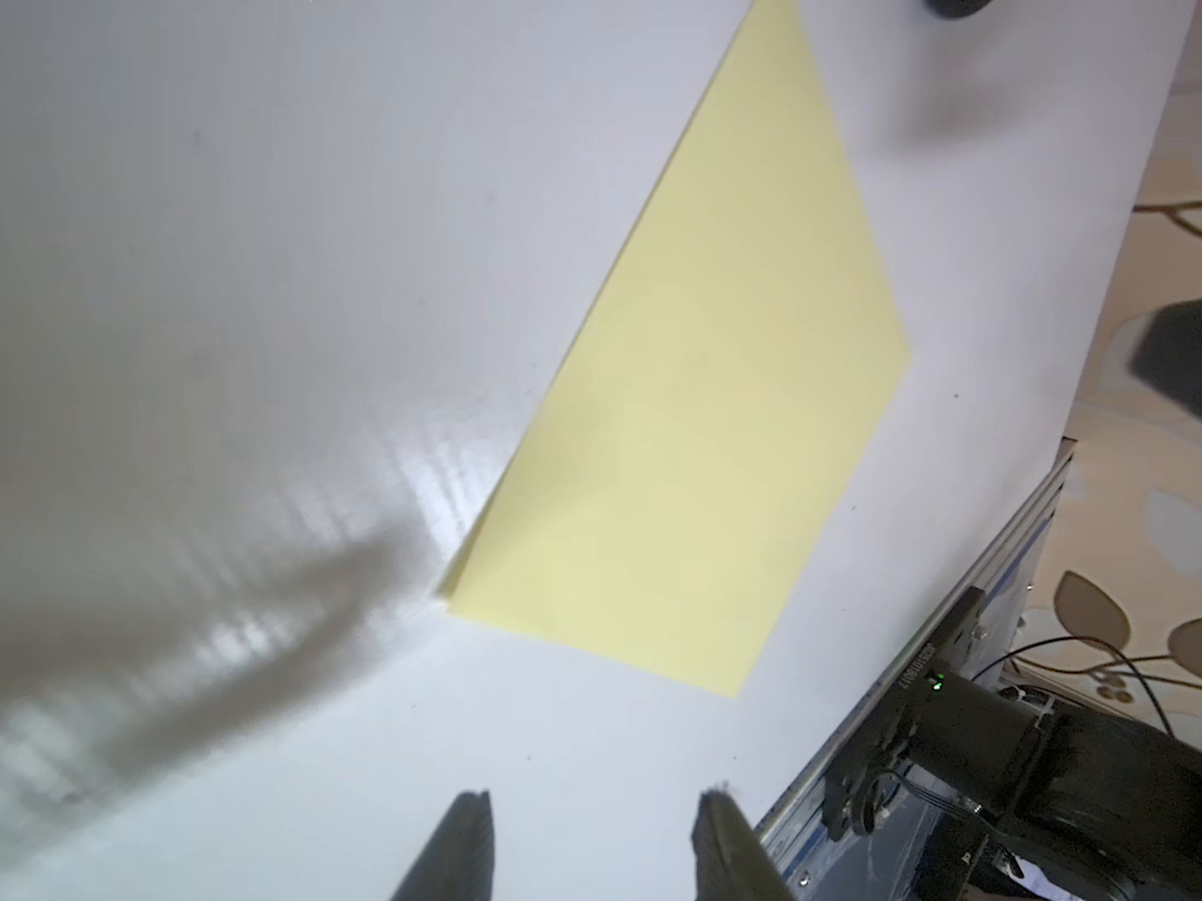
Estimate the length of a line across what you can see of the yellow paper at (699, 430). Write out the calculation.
Real size ≈ 14.1 cm
Endpoints: (588, 649), (843, 150)
Size in pixels = √((843 - 588)² + (649 - 150)²) = 560 px
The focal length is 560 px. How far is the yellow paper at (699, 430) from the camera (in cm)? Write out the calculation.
Depth = focal length · real size / size in pixels = 560 · 14.1 / 560 = 14.1 cm
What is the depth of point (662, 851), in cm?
22.0
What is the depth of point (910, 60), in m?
0.155
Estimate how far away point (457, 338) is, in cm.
9.8
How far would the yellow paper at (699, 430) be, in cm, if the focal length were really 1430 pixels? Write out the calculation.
Depth = focal length · real size / size in pixels = 1430 · 14.1 / 560 = 36.0 cm
